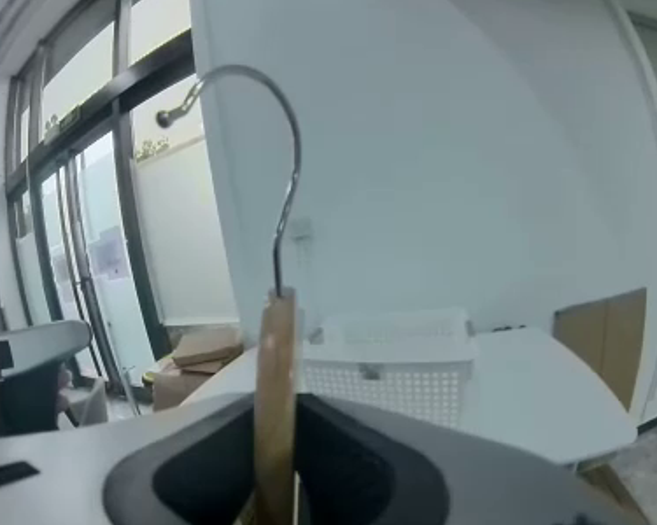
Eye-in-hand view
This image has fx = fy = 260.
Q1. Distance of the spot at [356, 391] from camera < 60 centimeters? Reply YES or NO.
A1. YES

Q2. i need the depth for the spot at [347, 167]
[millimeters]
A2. 1081

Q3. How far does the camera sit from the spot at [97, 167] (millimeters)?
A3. 1631

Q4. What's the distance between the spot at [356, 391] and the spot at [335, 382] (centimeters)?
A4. 4.5

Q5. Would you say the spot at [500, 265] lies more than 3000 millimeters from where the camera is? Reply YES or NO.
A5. NO

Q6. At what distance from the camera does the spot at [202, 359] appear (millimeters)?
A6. 1047

